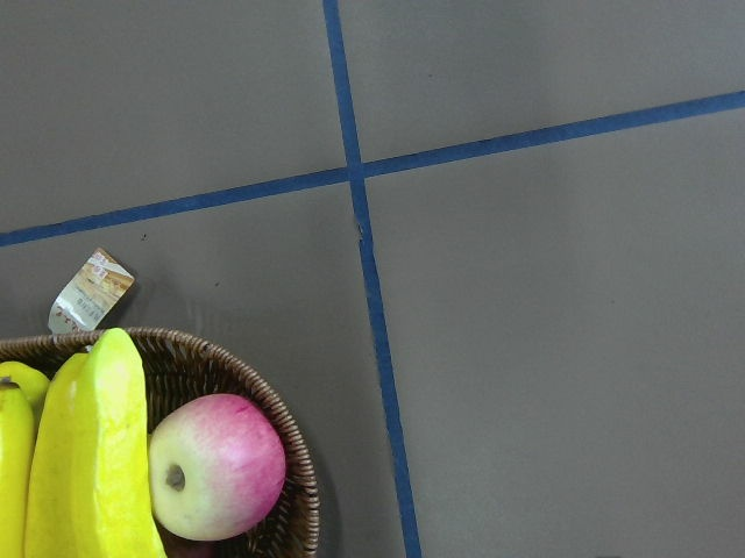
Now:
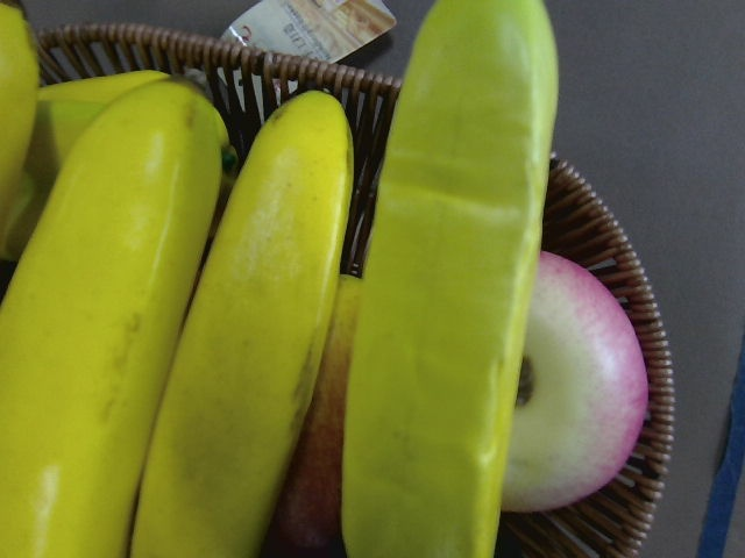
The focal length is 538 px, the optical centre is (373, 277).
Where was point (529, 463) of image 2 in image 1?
[191, 516]
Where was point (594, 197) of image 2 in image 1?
[230, 358]
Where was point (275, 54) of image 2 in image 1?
[59, 334]
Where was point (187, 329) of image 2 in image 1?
[26, 501]
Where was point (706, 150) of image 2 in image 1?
[322, 291]
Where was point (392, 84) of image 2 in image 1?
hidden
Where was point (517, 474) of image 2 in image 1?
[190, 523]
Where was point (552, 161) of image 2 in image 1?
[203, 346]
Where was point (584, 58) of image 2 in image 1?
[241, 262]
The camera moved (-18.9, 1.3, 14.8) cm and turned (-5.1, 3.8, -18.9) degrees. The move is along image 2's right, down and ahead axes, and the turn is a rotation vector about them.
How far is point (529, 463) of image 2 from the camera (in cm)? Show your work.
Match in image 1: (191, 516)
Lens distortion: small
Without the rotation = (191, 516) rotated by (5.1, -3.8, 18.9) degrees = (96, 391)
Parallax in x = 96 - 529 = -433 px
Pixels from centre = 96 - 373 = -277 px
Depth = (focal length * move right - pixels from centre * move ahead) / parallax = (538 * (-18.9) - (-277) * 14.8) / (-433) = (-10168.2 - (-4099.6)) / (-433) = -6068.6 / (-433) = 14.0 cm
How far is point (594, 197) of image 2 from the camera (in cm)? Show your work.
Match in image 1: (230, 358)
Lens distortion: small
Without the rotation = (230, 358) rotated by (5.1, -3.8, 18.9) degrees = (181, 254)
Parallax in x = 181 - 594 = -413 px
Pixels from centre = 181 - 373 = -192 px
Depth = (focal length * move right - pixels from centre * move ahead) / parallax = (538 * (-18.9) - (-192) * 14.8) / (-413) = (-10168.2 - (-2841.6)) / (-413) = -7326.6 / (-413) = 17.7 cm
